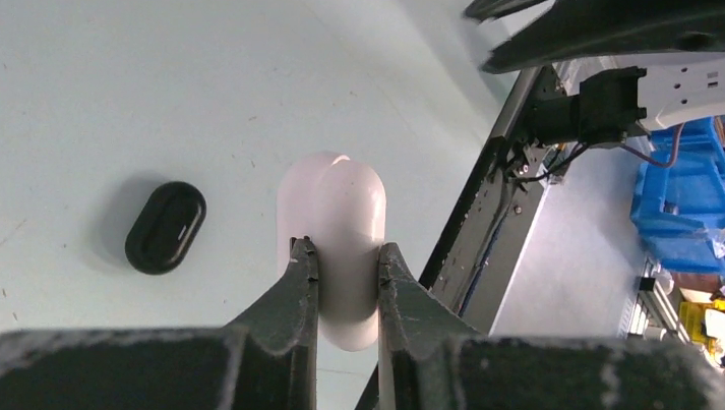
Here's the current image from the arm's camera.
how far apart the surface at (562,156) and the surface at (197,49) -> 54 cm
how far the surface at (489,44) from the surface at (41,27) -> 49 cm
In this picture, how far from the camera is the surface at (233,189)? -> 35 cm
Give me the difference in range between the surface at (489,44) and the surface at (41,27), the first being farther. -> 30 cm
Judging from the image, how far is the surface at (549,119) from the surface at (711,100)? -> 18 cm
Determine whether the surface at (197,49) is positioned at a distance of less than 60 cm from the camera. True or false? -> True
